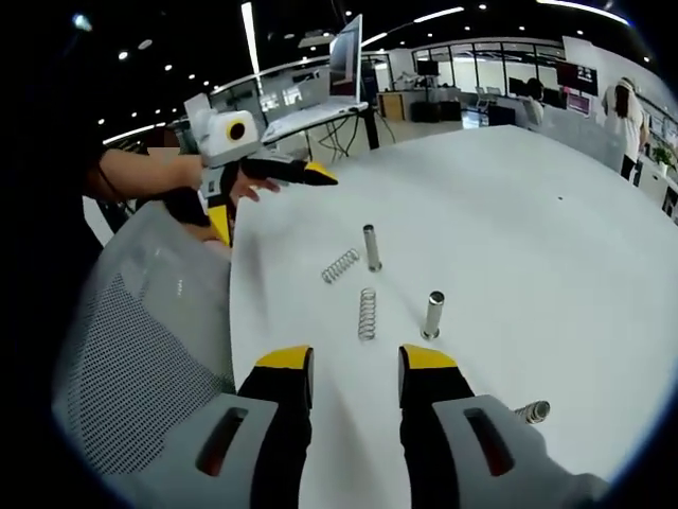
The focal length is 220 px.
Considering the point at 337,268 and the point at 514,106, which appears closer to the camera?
the point at 337,268

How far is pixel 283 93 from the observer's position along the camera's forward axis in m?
3.863

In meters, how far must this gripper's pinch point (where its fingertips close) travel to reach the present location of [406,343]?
0.079

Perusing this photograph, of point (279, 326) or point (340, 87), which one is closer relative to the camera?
point (279, 326)

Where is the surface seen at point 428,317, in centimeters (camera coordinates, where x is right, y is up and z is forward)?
(6.3, -5.2, 16.3)

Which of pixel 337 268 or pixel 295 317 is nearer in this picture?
pixel 295 317

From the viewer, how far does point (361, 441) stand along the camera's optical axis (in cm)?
12.5

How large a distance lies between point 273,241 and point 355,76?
41.8 centimetres

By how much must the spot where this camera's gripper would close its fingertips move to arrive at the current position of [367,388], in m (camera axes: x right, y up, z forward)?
(0.011, -0.052, 0.035)

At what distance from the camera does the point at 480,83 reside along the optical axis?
327.2cm

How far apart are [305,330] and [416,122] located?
16.947 ft

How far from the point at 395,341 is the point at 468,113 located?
18.091 ft

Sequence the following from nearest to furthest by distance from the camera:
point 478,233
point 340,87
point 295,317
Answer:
1. point 295,317
2. point 478,233
3. point 340,87

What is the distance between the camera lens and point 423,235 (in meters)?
0.291

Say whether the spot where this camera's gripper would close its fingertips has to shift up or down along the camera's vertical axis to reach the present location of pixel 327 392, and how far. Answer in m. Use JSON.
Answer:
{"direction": "down", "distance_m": 0.058}

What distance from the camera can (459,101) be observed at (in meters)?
3.809

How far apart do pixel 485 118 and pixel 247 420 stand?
5.326 meters

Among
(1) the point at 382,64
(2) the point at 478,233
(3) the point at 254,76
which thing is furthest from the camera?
(1) the point at 382,64

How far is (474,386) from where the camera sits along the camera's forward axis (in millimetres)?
137

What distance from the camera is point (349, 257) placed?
11.07 inches

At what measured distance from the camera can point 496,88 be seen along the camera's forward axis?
10.166 ft

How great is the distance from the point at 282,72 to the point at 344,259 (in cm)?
536.7

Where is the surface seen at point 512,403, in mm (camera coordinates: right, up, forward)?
(133, -124, 112)

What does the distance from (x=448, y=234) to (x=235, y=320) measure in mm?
296

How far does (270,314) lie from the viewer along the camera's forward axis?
0.786ft

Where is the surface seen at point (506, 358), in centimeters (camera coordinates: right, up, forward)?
(13.9, -9.5, 14.4)

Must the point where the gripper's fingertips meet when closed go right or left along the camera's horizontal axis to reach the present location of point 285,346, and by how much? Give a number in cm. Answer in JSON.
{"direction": "left", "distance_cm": 6.7}
